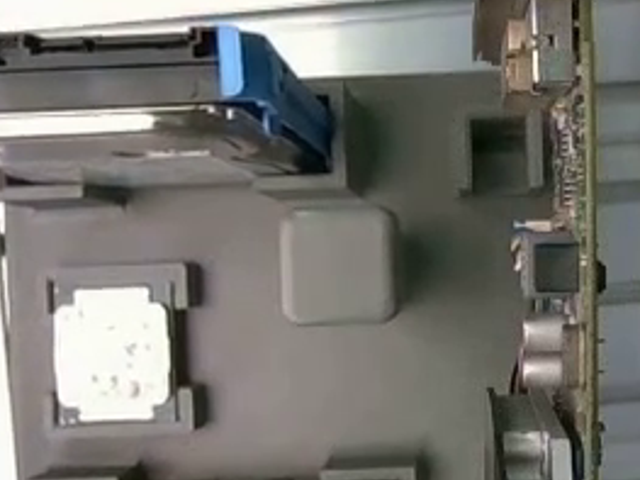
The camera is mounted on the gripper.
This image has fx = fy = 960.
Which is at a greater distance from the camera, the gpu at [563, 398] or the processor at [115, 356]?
the processor

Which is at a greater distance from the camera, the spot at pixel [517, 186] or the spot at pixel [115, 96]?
the spot at pixel [517, 186]

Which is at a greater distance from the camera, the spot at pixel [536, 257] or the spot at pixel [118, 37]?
the spot at pixel [118, 37]

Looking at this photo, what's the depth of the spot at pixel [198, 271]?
roughly 15.3 inches

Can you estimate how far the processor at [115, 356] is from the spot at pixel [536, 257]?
roughly 9.9 inches

